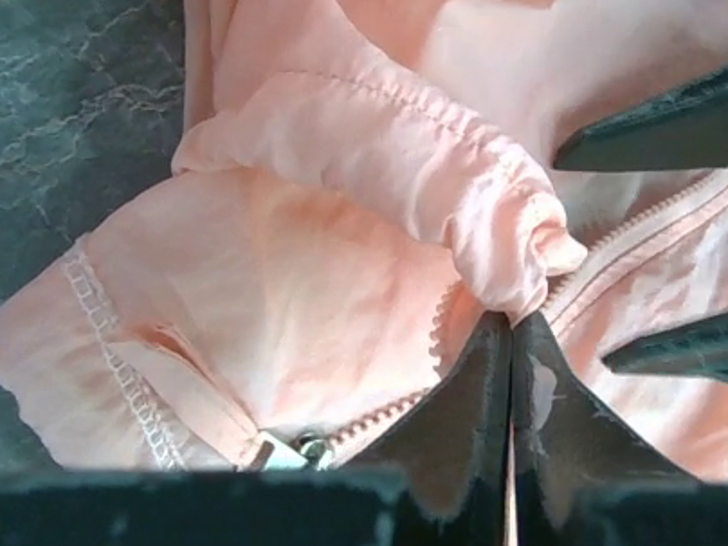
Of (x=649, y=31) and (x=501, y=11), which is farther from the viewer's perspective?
(x=649, y=31)

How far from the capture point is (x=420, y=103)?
13.8 centimetres

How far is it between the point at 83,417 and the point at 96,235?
34 mm

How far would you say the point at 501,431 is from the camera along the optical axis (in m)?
0.093

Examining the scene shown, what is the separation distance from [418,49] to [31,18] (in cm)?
7.4

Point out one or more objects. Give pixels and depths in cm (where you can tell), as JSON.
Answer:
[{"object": "metal zipper slider", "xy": [282, 453]}, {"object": "jacket", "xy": [341, 137], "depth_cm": 14.3}]

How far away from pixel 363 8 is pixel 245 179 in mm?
46

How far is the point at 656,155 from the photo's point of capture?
7.22 inches

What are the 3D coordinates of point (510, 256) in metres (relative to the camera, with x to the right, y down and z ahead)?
(0.025, -0.003, 0.132)

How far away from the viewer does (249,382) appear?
17.2 centimetres

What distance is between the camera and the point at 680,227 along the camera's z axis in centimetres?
25.3

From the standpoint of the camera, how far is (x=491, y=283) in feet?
0.441

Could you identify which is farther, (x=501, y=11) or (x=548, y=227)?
(x=501, y=11)

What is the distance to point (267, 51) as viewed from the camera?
0.523 ft

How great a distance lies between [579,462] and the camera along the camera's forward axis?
0.255ft

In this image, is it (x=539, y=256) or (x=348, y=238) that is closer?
(x=539, y=256)

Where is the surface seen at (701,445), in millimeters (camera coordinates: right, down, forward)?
(118, 61, 259)

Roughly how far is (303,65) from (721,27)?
13.4 centimetres
